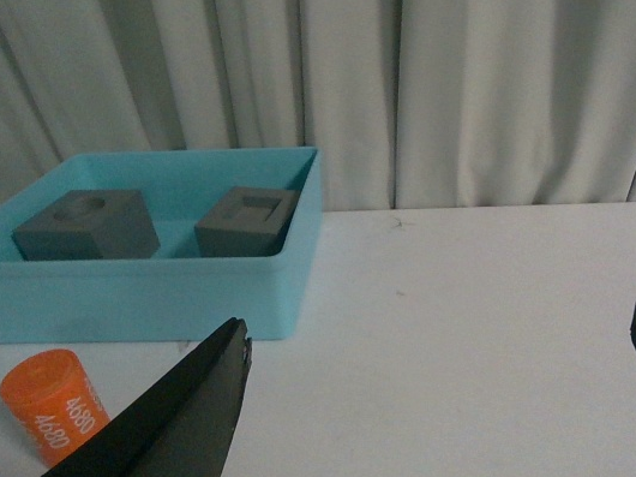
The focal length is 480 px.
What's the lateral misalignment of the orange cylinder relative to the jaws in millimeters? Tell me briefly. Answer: Just about 234 millimeters to the left.
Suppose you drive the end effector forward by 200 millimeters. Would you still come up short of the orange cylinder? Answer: No.
